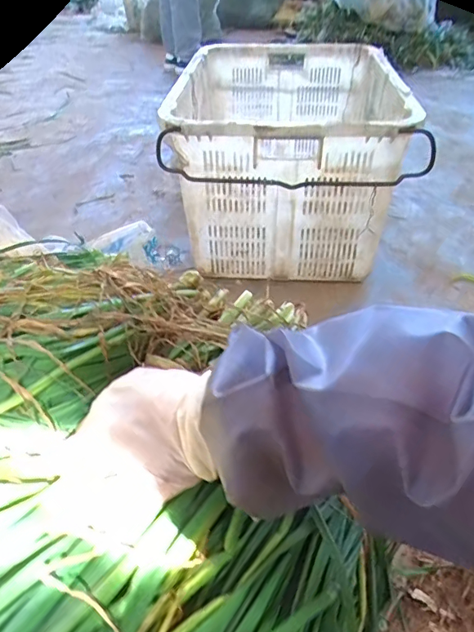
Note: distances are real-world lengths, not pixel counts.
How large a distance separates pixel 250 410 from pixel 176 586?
13.0cm

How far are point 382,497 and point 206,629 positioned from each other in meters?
0.127

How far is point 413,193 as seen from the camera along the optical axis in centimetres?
141.4

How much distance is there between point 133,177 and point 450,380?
4.483 ft

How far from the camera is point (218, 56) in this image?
1235mm

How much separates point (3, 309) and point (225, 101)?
1108 mm

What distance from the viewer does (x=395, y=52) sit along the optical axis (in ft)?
6.945

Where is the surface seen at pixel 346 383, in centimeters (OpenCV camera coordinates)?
(5.4, 3.4, 23.8)

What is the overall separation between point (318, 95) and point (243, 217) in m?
0.567

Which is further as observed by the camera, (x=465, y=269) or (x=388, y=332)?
(x=465, y=269)

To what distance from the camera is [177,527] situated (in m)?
0.304

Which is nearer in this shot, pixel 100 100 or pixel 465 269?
pixel 465 269

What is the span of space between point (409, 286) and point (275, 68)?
672mm

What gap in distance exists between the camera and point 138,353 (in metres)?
0.395

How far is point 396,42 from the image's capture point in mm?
2075

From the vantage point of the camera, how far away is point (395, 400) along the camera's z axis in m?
0.229

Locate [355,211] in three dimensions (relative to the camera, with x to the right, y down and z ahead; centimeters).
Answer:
(22.5, -19.7, 90.2)

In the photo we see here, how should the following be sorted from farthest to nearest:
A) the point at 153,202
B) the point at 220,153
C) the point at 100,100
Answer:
1. the point at 100,100
2. the point at 153,202
3. the point at 220,153

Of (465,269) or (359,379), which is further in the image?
(465,269)

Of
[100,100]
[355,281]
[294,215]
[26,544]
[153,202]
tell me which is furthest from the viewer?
[100,100]

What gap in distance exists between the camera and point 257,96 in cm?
131.3

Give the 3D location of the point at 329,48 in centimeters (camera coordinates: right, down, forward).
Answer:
(23.9, -69.1, 123.0)

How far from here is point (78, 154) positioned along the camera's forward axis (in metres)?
1.598
